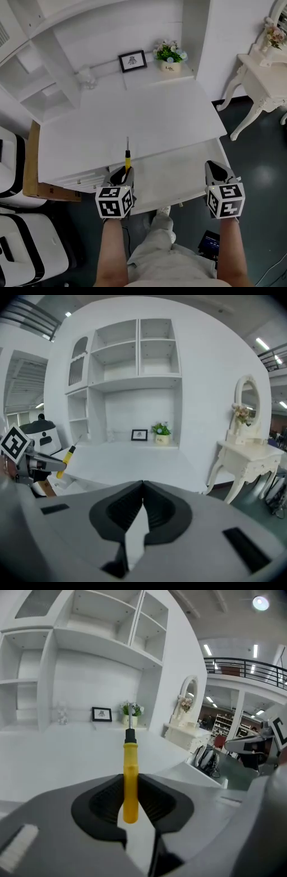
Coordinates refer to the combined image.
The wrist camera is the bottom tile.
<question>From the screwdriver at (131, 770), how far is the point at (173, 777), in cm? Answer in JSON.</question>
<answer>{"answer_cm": 44.3}</answer>
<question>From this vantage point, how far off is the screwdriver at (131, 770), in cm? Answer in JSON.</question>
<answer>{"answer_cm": 10.3}</answer>
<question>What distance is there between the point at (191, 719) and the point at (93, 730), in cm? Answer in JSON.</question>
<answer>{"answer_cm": 173.7}</answer>
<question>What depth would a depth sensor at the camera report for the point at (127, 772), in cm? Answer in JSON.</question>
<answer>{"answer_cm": 10.1}</answer>
